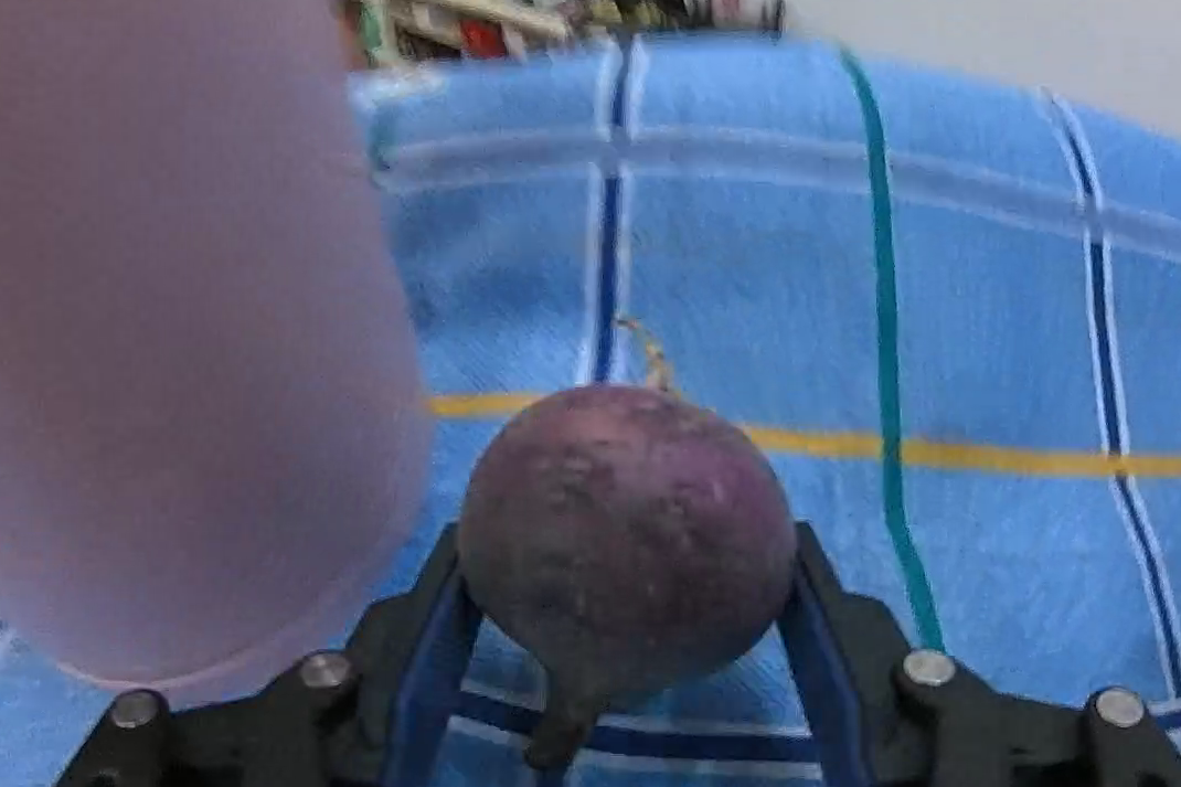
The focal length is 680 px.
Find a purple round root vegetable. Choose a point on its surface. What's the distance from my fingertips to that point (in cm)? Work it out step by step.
Where the fingertips would meet: pixel (625, 545), depth ≈ 13.1 cm
Purple round root vegetable: pixel (624, 538), depth ≈ 8.1 cm
Forward = object depth − fingertip depth = 8.1 − 13.1 = -5.0 cm
Right of the fingertips ≈ 0.0 cm
Down from the fingertips ≈ -1.4 cm
Distance = √(forward² + right² + down²) = √((-5.0)² + 0.0² + (-1.4)²) = 5.2 cm
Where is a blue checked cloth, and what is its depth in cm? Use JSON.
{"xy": [1139, 378], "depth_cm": 16.7}
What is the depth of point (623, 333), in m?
0.182
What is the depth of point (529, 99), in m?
0.194
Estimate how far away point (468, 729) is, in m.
0.110
